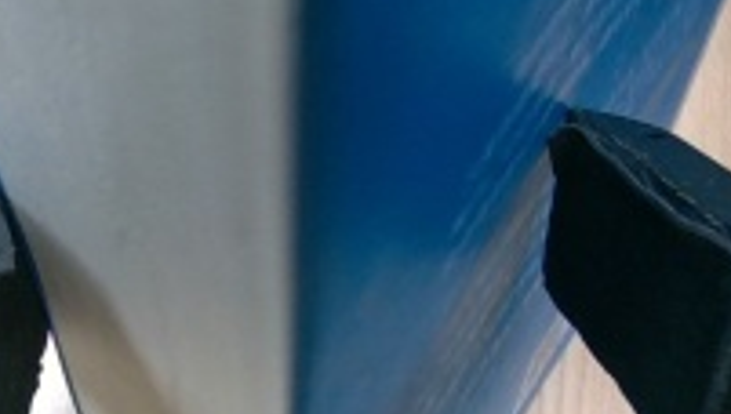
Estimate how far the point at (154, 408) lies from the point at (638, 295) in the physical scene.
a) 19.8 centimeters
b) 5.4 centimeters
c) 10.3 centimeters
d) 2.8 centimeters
b
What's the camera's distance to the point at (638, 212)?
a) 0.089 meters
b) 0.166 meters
a
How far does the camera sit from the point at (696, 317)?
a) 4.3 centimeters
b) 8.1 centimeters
b
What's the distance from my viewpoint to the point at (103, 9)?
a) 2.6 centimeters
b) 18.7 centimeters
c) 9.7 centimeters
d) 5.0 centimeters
d
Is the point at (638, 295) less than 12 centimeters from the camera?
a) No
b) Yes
b
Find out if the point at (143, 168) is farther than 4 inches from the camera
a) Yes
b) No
b
